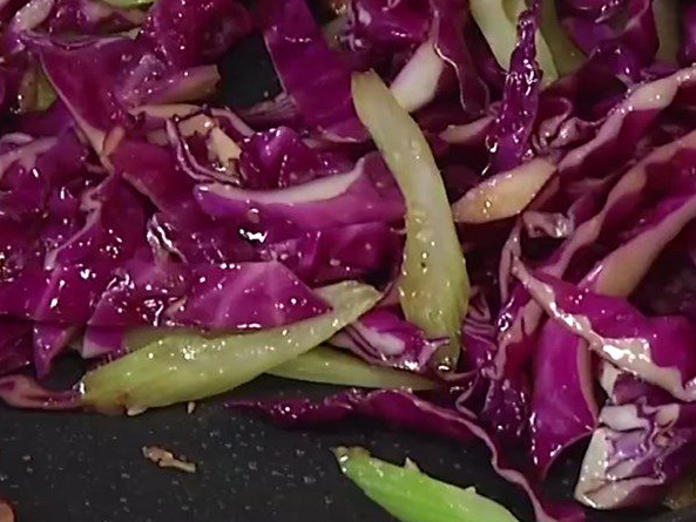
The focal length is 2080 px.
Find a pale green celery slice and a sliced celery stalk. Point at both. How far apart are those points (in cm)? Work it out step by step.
Pale green celery slice: at (313, 365), depth: about 39.6 cm
Sliced celery stalk: at (216, 357), depth: about 39.2 cm
Offset across the image: about 1.8 cm
Depth offset = 39.6 - 39.2 = 0.4 cm
Total distance = sqrt(offset across the image^2 + depth offset^2) = sqrt(1.8^2 + 0.4^2) = 1.8 cm
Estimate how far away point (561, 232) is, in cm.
39.5
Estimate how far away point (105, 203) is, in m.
0.408
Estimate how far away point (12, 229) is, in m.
0.410
